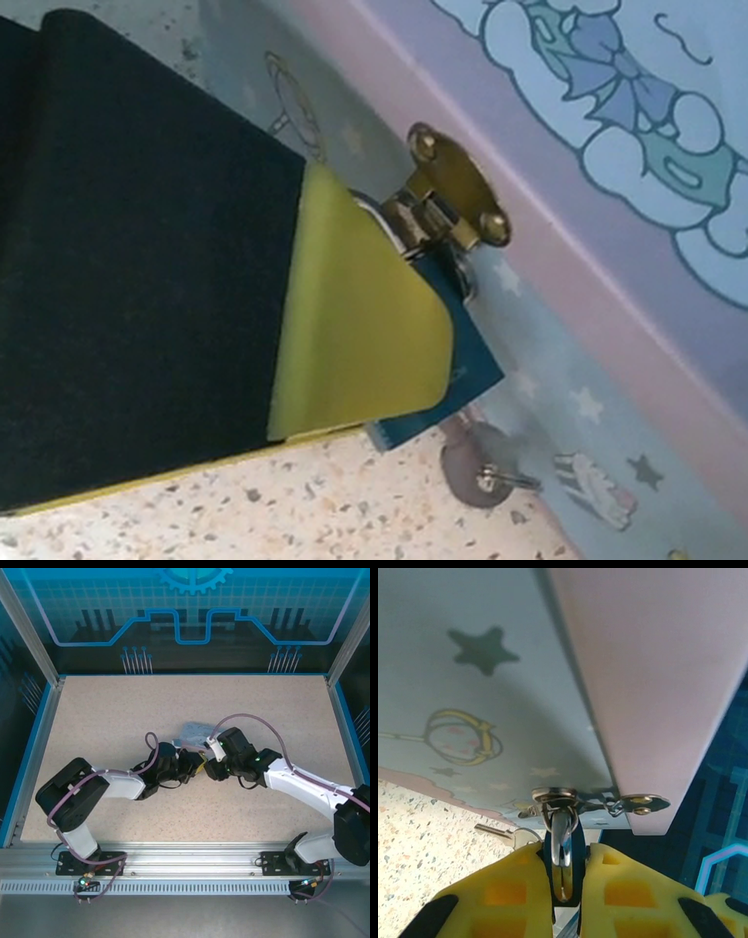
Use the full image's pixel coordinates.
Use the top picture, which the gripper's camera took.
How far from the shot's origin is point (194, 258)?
8.7 centimetres

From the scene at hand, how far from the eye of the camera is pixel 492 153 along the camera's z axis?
0.104 m

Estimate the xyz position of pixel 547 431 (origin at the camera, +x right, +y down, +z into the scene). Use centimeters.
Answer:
(3.3, 2.9, 14.2)

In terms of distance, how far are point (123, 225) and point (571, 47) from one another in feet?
0.213

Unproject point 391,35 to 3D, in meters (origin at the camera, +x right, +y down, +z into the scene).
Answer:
(0.003, -0.035, 0.111)

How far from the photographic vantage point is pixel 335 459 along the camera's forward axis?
205mm

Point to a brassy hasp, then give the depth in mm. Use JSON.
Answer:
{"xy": [453, 208], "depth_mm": 119}

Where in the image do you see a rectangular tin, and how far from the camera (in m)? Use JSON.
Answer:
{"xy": [688, 92], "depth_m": 0.105}

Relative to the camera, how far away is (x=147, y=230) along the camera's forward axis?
8.5cm

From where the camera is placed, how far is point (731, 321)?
0.304 feet

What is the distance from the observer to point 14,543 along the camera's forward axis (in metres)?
0.207

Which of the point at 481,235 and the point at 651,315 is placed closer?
the point at 651,315

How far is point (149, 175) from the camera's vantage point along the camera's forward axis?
0.286 ft

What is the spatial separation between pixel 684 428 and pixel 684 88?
4.6 centimetres

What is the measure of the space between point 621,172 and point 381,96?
4.0 centimetres

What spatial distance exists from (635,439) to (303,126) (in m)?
0.093

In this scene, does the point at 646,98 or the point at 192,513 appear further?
the point at 192,513

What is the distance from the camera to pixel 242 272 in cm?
8.9

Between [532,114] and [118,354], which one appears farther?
[532,114]
